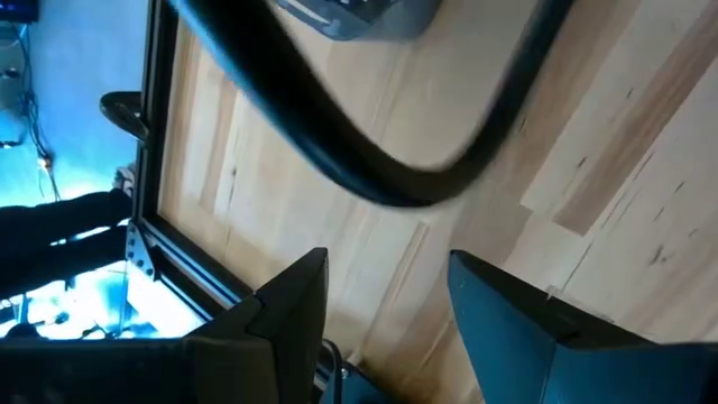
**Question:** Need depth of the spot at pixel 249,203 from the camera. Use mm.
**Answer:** Roughly 372 mm.

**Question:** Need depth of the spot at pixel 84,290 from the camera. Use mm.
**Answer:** Roughly 2631 mm.

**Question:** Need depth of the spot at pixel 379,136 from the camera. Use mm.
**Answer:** Roughly 284 mm.

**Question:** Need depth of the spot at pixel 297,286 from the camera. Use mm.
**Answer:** Roughly 79 mm.

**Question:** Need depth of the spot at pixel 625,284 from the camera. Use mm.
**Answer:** Roughly 224 mm.

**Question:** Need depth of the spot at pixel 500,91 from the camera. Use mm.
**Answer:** Roughly 234 mm.

